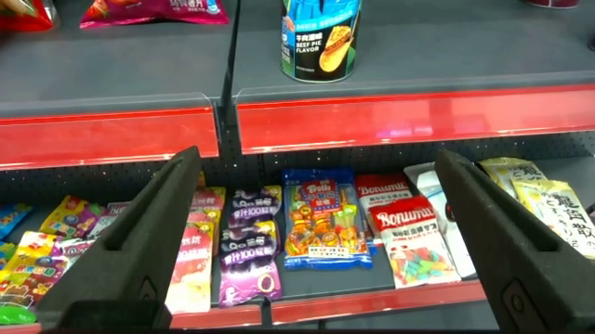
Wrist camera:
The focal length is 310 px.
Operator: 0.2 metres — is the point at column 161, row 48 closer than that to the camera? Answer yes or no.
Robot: no
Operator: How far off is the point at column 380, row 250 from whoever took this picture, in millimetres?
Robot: 595 millimetres
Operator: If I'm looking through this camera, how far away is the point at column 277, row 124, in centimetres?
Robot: 23.9 centimetres
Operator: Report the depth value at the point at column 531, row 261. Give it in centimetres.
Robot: 7.6 centimetres
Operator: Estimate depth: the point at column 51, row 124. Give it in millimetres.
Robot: 232 millimetres
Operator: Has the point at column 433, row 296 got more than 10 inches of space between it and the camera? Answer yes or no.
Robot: yes
